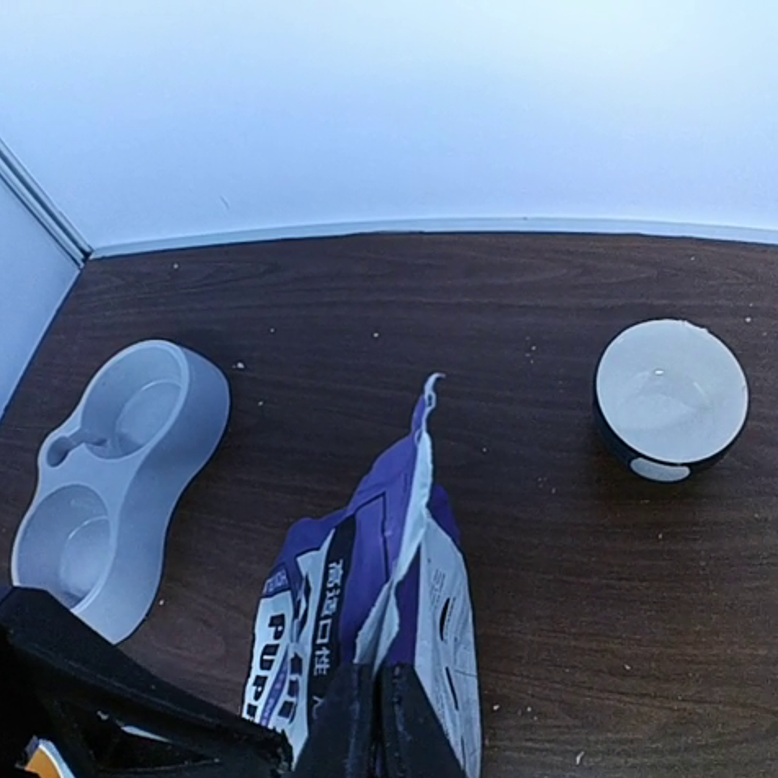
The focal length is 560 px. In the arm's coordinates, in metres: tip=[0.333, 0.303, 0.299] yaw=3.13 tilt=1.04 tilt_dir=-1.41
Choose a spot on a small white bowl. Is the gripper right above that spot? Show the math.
Small white bowl: pixel (670, 380)
Going straight down, the gripper lands at: (499, 707)
Error right in the picture ≈ 0.157 m
Error up in the picture ≈ 0.207 m
Picture right, in the arm's axes = (cos(yaw), sin(yaw)) = (cos(3.13), sin(3.13)) = (-1.000, 0.012)
Picture up, in the arm's axes = (-sin(yaw), cos(yaw)) = (-0.012, -1.000)
Move = error right × picture right + error up × picture up = 0.157 × (-1.000, 0.012) + 0.207 × (-0.012, -1.000) = (-0.159, -0.205) m
New position = tip + move = (0.333, 0.303) + (-0.159, -0.205) = (0.174, 0.098) m
Distance to move = √((-0.159)² + (-0.205)²) = 0.259 m
Lined up (within 0.02 m)? 0.259 ≥ 0.02, so no
